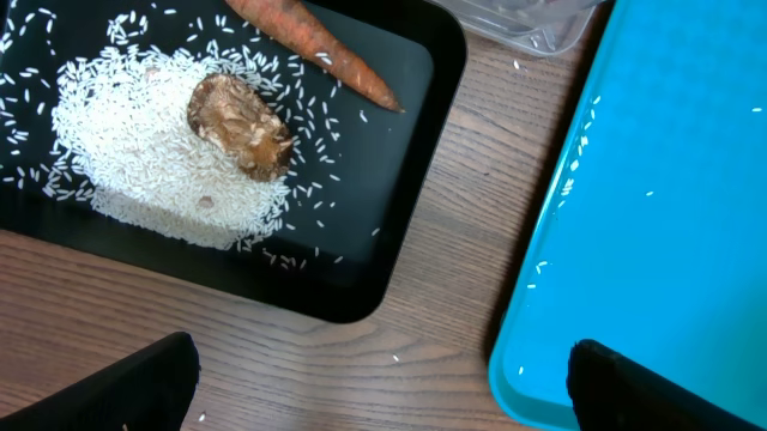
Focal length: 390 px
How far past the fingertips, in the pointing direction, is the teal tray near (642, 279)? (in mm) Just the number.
164
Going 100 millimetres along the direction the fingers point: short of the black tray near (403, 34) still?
yes
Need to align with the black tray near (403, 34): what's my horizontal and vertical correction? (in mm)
right: 12; up: 68
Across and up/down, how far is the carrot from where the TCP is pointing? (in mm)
left: 56; up: 77
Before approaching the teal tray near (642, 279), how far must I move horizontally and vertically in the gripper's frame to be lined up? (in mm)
right: 190; down: 94
